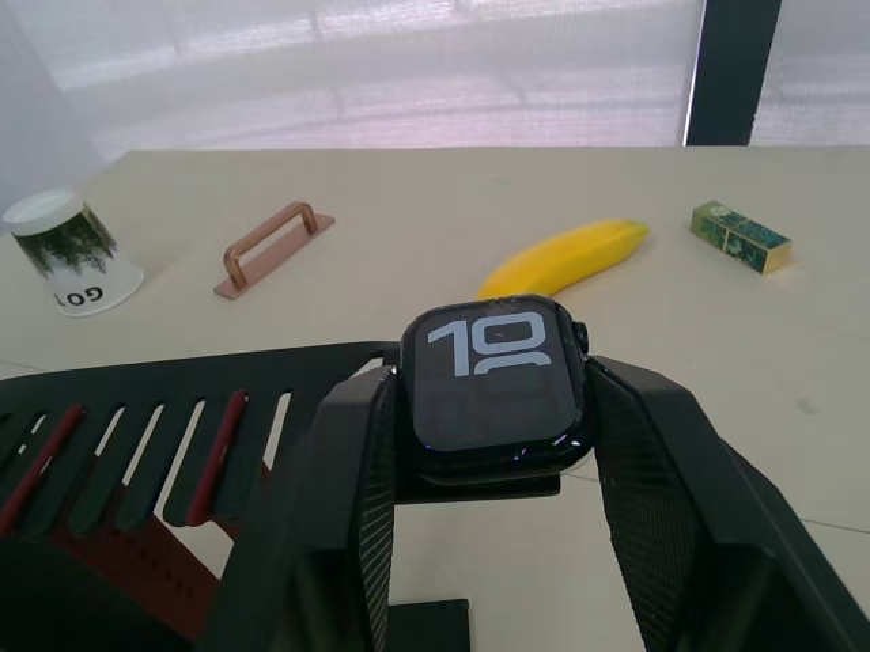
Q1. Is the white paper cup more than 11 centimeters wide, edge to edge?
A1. no

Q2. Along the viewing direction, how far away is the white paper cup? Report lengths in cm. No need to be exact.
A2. From where the picture was taken, the white paper cup is about 44 centimeters away.

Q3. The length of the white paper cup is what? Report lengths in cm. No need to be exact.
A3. Judging from the image, the white paper cup is about 11 centimeters long.

